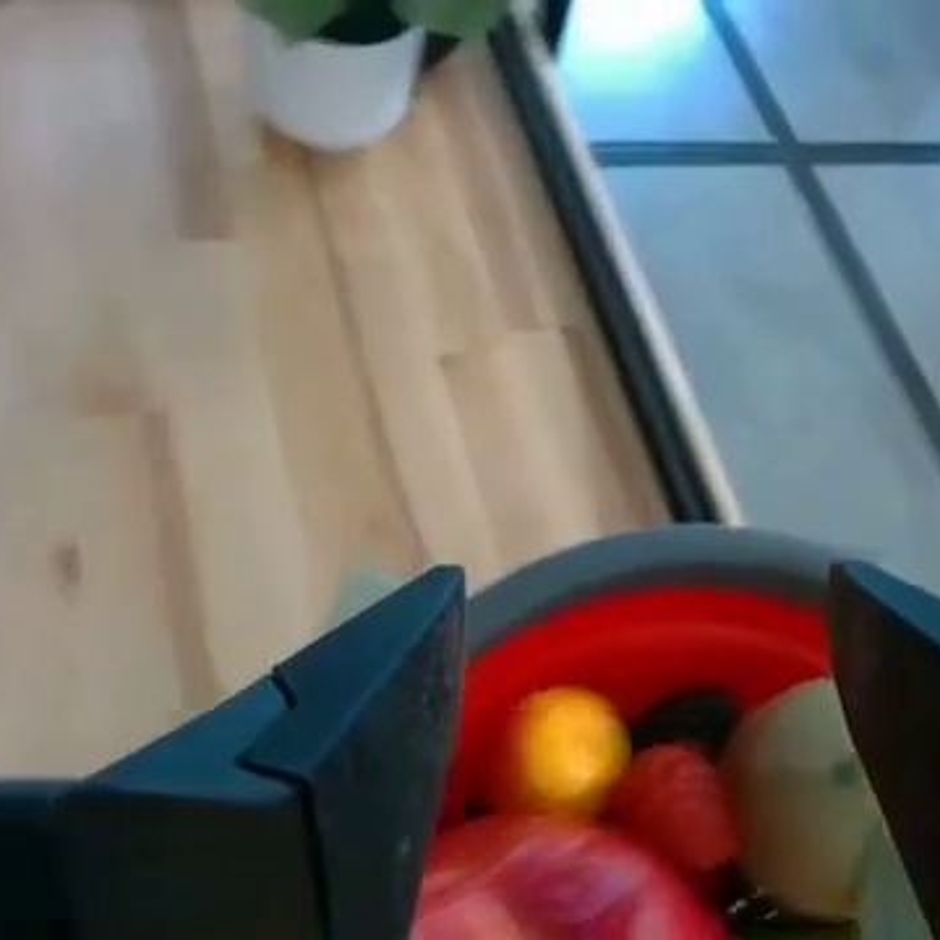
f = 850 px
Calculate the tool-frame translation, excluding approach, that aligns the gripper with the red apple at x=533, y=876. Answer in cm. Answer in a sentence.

The alignment correction needed for the red apple at x=533, y=876 in the gripper frame is 2.0 centimeters to the left and 6.1 centimeters down.

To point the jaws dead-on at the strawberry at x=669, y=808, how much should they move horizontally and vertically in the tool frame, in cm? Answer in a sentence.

To center the strawberry at x=669, y=808 on the tool axis, the gripper moves 0.7 centimeters to the right and 7.4 centimeters down.

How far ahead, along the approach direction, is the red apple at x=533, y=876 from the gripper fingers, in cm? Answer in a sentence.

The along-axis distance from the fingertips to the red apple at x=533, y=876 works out to 1.5 centimeters.

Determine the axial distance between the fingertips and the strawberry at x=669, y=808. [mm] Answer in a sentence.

For the fingertips to be even with the strawberry at x=669, y=808, the arm must advance 45 millimeters.

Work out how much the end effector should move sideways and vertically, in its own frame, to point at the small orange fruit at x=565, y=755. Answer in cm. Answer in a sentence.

To center the small orange fruit at x=565, y=755 on the tool axis, the gripper moves 1.5 centimeters to the left and 6.2 centimeters down.

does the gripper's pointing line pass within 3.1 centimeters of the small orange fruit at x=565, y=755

No

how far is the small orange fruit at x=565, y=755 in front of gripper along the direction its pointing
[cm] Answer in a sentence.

Along where the gripper points, the separation between its tips and the small orange fruit at x=565, y=755 is 4.6 centimeters.

